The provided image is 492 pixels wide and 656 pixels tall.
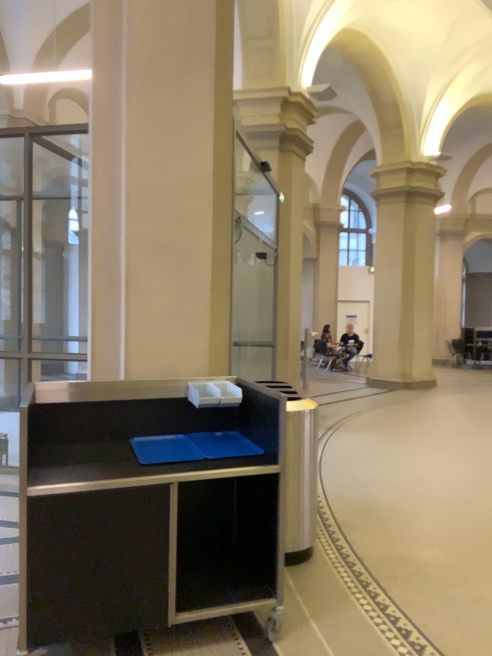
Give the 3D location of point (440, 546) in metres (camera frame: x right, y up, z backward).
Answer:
(1.31, -1.49, -3.67)

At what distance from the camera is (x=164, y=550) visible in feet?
8.10

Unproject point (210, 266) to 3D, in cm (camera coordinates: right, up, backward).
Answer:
(-24, 38, -348)

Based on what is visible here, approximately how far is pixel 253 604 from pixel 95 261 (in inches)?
84.7

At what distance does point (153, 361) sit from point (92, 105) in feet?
5.33

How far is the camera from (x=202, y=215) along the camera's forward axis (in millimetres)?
3412

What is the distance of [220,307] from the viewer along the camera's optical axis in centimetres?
361

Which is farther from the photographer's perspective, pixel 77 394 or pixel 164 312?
pixel 164 312

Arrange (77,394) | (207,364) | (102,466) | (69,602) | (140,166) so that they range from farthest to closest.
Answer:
(207,364) → (140,166) → (77,394) → (102,466) → (69,602)

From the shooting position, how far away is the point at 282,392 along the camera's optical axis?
142 inches

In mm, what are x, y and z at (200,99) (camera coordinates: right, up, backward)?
(-297, 1426, -3414)

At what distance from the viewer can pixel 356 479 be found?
4980 mm

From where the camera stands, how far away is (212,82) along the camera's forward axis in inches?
138

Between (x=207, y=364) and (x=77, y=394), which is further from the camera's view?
(x=207, y=364)

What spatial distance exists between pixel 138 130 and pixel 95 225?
25.2 inches

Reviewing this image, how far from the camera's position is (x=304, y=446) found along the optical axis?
337cm

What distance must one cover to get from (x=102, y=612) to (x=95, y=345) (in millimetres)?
1549

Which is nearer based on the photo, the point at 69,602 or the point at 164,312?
the point at 69,602

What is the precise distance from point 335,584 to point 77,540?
160cm

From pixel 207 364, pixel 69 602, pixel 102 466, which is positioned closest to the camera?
pixel 69 602

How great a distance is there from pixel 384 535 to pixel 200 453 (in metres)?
1.80

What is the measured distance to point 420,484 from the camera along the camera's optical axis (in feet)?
15.9

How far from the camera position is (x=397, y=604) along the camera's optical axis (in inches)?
116
